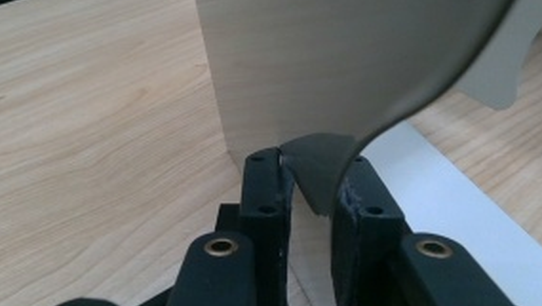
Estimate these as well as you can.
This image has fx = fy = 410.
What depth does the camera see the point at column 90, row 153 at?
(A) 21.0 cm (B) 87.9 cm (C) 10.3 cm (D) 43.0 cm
A
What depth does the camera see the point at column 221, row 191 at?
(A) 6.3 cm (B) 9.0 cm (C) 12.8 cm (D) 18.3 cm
D
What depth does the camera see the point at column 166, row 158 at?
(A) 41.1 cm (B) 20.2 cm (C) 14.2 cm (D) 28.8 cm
B
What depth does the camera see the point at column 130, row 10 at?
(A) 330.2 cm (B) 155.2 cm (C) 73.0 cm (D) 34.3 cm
D
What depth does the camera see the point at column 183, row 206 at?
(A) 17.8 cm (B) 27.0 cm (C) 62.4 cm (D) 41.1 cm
A
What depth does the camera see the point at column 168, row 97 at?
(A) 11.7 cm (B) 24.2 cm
B
